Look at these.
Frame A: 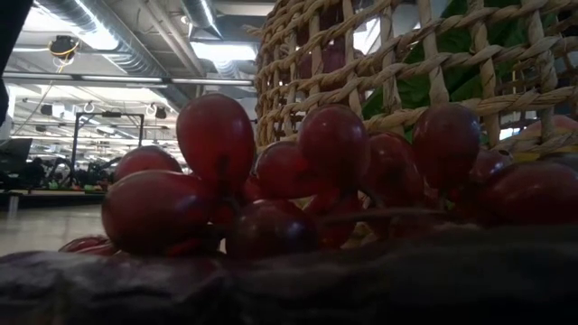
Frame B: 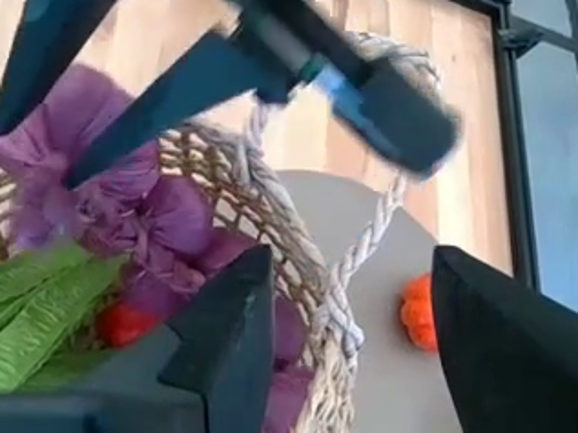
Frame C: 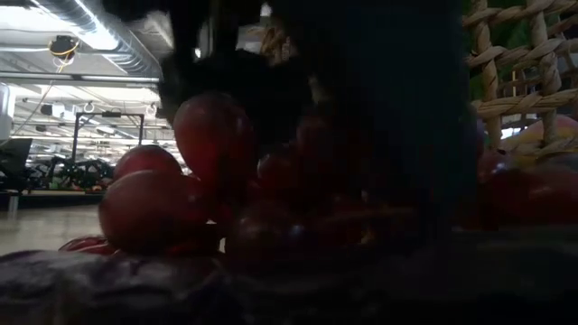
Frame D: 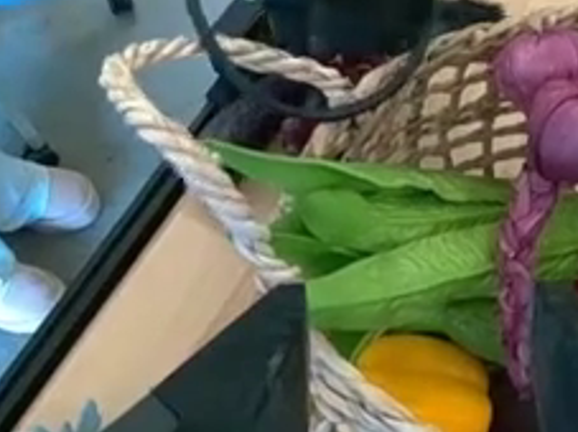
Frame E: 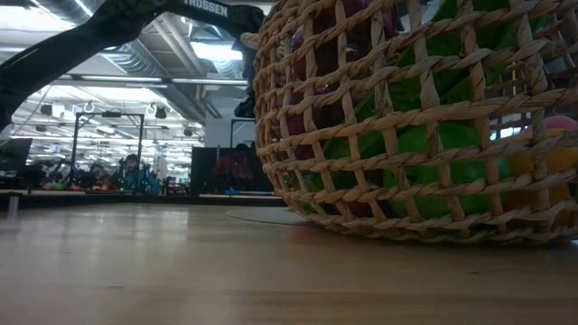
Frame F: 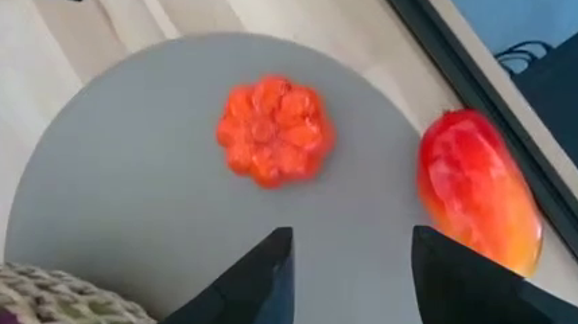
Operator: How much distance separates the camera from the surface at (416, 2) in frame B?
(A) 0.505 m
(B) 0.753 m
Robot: B
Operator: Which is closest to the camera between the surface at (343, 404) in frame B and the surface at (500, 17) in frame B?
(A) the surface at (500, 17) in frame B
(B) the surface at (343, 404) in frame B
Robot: B
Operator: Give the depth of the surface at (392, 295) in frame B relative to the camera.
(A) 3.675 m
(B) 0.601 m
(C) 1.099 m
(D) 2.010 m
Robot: B
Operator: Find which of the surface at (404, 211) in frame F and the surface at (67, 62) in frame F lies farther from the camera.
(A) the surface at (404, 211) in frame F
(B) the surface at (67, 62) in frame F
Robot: B
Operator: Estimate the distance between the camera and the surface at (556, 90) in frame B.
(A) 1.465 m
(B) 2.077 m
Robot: B
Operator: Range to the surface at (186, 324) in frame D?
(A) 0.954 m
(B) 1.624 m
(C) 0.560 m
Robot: C
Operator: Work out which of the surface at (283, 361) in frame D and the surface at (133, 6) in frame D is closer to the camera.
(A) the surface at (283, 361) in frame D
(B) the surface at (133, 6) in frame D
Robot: A
